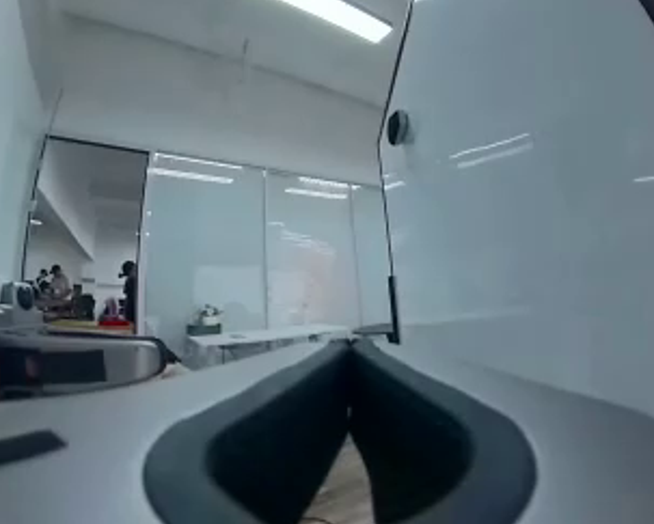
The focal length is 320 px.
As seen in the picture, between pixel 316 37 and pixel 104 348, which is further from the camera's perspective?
pixel 316 37

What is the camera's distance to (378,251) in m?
3.672

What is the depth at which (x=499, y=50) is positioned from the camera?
29.8 cm

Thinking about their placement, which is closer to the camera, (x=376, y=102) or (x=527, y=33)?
(x=527, y=33)

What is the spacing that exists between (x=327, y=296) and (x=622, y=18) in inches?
129.52

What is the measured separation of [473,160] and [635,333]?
325mm

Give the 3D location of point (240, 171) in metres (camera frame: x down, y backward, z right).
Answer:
(-0.827, -2.931, -0.824)

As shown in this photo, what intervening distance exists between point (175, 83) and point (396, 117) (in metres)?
2.655

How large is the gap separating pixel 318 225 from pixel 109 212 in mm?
2022

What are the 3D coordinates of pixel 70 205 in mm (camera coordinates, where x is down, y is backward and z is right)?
(-396, -2566, -2364)

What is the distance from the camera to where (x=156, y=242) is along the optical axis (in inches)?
100.06

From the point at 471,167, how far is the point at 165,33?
10.271ft

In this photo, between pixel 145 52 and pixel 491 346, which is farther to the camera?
pixel 145 52

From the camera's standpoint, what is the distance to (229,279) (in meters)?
2.844

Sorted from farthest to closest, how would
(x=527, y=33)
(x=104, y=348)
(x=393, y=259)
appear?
(x=393, y=259), (x=527, y=33), (x=104, y=348)

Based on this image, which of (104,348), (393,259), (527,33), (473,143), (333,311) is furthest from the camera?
(333,311)

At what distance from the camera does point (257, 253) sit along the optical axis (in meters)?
2.990

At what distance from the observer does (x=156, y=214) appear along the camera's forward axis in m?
2.549

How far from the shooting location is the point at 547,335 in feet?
1.024

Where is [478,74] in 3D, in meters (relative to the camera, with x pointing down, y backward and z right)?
(-0.249, -0.364, 0.208)

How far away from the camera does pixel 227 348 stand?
7.999 feet

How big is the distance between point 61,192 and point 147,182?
3.064 feet

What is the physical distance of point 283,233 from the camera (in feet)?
10.312
